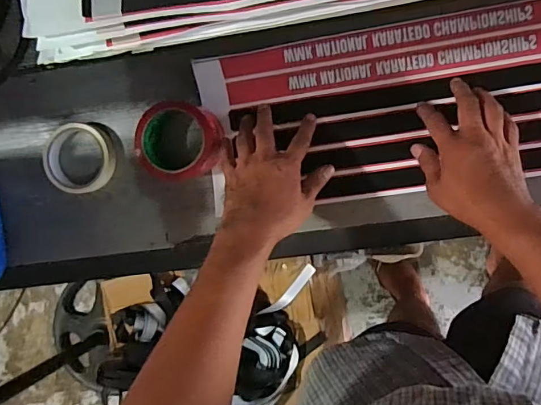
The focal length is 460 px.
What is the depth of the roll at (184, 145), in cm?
58.0
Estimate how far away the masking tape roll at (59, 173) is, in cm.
61.5
